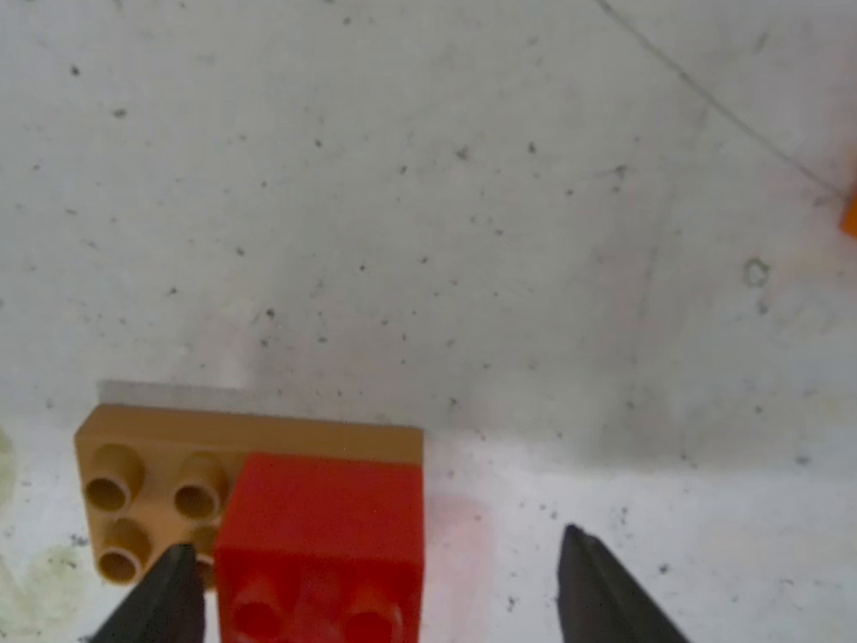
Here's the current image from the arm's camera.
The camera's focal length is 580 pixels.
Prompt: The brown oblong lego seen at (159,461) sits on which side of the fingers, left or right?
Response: Pretty sure it's left.

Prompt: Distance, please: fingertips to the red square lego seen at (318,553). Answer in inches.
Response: Estimated at 0.7 inches.

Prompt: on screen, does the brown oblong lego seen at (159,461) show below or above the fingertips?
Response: The brown oblong lego seen at (159,461) appears above the fingertips in the picture.

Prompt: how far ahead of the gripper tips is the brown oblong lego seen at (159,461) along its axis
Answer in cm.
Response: Roughly 1.4 centimetres ahead of the tips.

